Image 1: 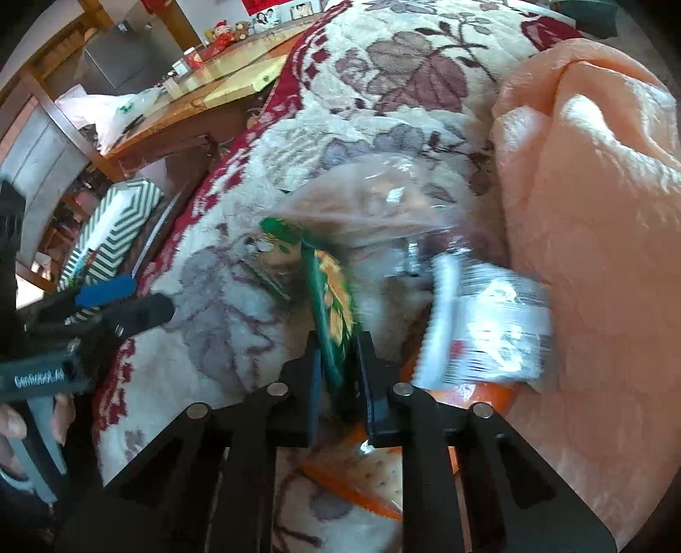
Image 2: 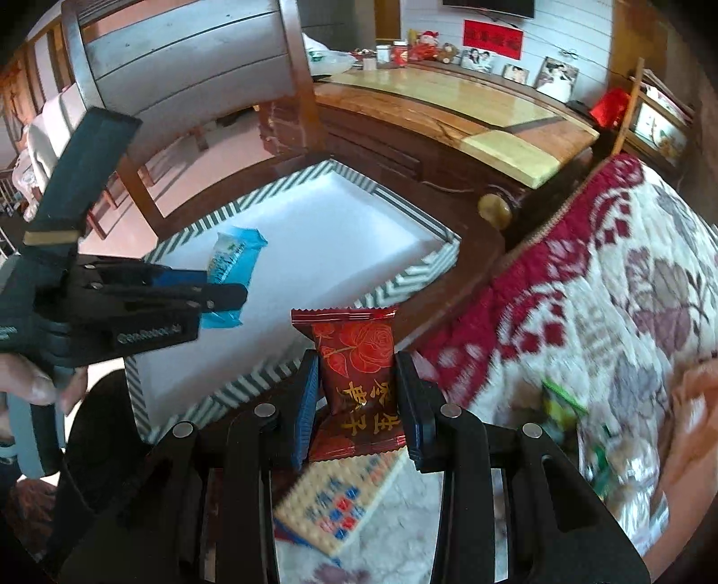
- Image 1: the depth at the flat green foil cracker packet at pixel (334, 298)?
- The scene depth at the flat green foil cracker packet at pixel (334, 298) is 0.119 m.
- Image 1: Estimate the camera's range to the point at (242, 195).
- Along the camera's viewing axis, the point at (242, 195) is 0.232 m out.
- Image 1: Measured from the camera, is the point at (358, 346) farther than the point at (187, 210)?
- no
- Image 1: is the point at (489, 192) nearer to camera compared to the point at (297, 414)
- no
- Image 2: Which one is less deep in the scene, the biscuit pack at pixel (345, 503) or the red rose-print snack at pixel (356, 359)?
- Of the biscuit pack at pixel (345, 503) and the red rose-print snack at pixel (356, 359), nearest the camera position is the red rose-print snack.
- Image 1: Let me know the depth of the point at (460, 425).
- The camera is separated from the point at (460, 425) by 0.065 m.
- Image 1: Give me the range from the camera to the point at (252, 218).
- The point at (252, 218) lies at roughly 0.213 m from the camera.
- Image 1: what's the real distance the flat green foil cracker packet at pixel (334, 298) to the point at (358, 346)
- Going straight from the flat green foil cracker packet at pixel (334, 298) to the point at (358, 346) covers 0.025 m.
